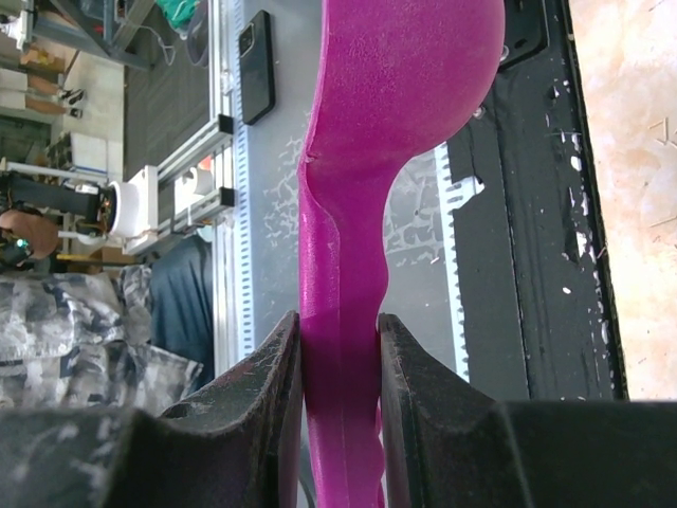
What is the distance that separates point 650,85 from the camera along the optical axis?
0.978 ft

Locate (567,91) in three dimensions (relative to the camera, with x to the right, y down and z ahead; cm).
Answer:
(17.5, -12.4, 34.0)

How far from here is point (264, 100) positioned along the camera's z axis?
64.9cm

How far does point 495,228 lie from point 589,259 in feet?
0.258

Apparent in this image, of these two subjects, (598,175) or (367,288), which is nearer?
(367,288)

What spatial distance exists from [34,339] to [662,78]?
3.121 feet

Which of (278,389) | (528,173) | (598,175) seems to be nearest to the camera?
(278,389)

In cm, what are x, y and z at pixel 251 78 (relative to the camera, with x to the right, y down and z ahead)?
(-12.9, -25.9, 68.5)

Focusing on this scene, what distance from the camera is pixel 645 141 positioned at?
29.7 centimetres

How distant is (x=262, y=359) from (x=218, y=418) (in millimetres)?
33

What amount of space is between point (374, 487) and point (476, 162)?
0.318 metres

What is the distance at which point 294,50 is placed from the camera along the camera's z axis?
24.48 inches

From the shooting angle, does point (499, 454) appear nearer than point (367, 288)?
Yes

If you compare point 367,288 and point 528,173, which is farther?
point 528,173

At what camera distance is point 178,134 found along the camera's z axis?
317.9 centimetres

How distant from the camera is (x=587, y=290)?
12.58 inches

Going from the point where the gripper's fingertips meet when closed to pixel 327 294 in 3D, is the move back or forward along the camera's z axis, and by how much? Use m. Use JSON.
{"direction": "back", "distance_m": 0.032}

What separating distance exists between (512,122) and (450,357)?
0.208 metres

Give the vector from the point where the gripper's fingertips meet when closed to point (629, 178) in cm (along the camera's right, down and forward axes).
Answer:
(19.8, -7.4, 15.5)

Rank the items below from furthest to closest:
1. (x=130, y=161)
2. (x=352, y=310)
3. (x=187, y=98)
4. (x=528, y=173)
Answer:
(x=130, y=161), (x=187, y=98), (x=528, y=173), (x=352, y=310)

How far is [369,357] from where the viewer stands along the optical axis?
0.400 ft

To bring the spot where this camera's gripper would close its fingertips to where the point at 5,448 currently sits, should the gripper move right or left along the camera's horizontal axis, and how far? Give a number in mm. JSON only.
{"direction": "left", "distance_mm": 27}

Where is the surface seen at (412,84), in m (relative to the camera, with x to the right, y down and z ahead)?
(0.015, -0.035, 0.095)

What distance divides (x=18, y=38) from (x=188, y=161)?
2.706m

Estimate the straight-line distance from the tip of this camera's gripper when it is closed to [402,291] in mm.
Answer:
304

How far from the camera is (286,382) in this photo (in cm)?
9.5

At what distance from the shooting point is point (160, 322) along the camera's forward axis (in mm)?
965
